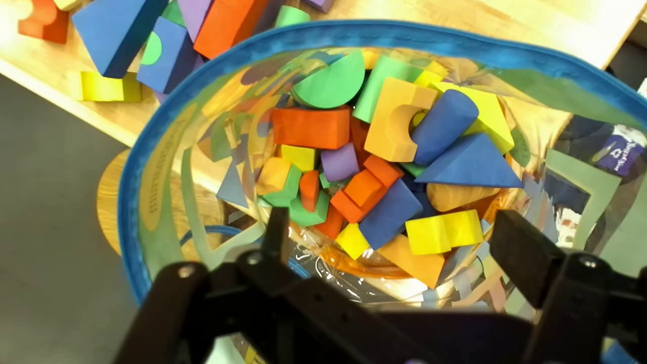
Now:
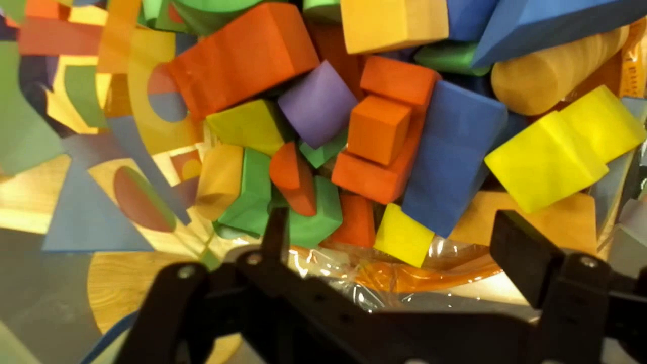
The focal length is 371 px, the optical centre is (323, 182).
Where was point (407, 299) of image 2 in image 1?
[341, 273]
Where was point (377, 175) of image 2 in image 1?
[353, 208]
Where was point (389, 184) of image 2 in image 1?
[357, 215]
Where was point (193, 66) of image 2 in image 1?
[286, 118]
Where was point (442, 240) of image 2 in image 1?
[372, 251]
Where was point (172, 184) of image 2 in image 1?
[252, 171]
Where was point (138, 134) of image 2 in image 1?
[246, 142]
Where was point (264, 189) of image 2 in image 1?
[294, 191]
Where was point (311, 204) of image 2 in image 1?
[313, 206]
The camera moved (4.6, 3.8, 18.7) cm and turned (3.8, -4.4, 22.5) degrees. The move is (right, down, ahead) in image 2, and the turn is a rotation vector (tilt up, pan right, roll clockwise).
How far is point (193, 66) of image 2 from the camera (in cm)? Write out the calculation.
Match in image 1: (286, 118)
Lens distortion: small
Without the rotation = (286, 118) rotated by (-3.8, 4.4, -22.5) degrees = (297, 156)
Disparity in x = 297 − 193 = 104 px
Pixels from centre = 297 − 323 = -26 px
Depth = (focal length × move right − pixels from centre × move ahead) / disparity = (371 × 4.6 − (-26) × 18.7) / 104 = (1706.6 − (-486.2)) / 104 = 2192.8 / 104 = 21.1 cm
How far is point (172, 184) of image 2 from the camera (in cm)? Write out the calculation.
Match in image 1: (252, 171)
Lens distortion: small
Without the rotation = (252, 171) rotated by (-3.8, 4.4, -22.5) degrees = (286, 217)
Disparity in x = 286 − 172 = 114 px
Pixels from centre = 286 − 323 = -37 px
Depth = (focal length × move right − pixels from centre × move ahead) / disparity = (371 × 4.6 − (-37) × 18.7) / 114 = (1706.6 − (-691.9)) / 114 = 2398.5 / 114 = 21.0 cm
